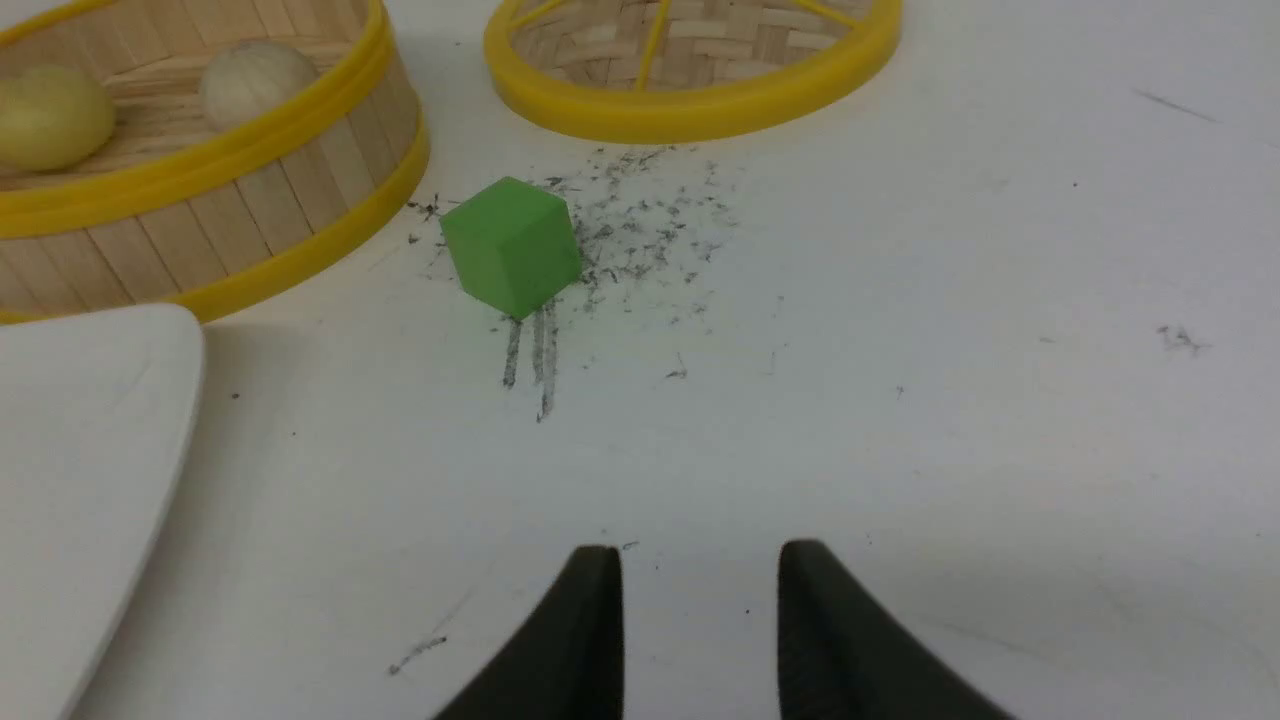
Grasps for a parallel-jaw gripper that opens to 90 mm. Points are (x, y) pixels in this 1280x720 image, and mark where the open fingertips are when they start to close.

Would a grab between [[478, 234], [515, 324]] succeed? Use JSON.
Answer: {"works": true}

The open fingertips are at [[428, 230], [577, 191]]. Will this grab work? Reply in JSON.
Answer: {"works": false, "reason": "misses"}

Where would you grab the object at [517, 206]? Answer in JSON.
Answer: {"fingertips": [[432, 296], [602, 239]]}

